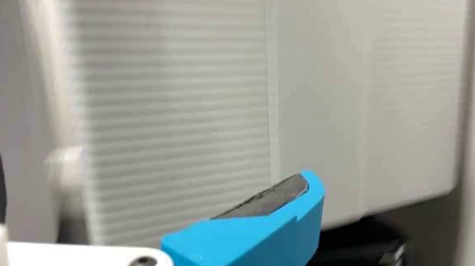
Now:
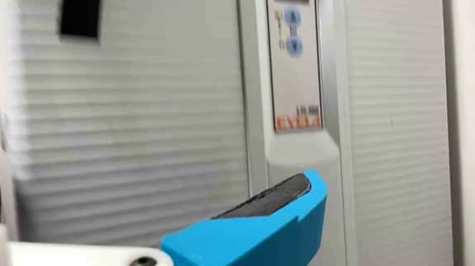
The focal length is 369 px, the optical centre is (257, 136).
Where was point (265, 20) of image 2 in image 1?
out of view
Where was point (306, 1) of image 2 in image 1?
out of view
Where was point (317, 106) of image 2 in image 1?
out of view
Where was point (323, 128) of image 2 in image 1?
out of view
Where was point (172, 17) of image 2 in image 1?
out of view
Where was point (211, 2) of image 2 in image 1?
out of view
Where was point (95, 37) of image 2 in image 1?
out of view
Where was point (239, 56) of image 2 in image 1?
out of view
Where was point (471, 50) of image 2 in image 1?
out of view
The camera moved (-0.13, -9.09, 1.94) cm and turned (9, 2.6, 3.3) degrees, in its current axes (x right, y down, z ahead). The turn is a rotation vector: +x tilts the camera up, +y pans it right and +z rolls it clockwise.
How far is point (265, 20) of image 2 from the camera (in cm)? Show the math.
In image 1: out of view, so can't triangulate
Estimated depth ≈ 17.4 cm
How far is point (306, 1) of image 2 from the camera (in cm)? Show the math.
In image 1: out of view, so can't triangulate
Estimated depth ≈ 18.0 cm
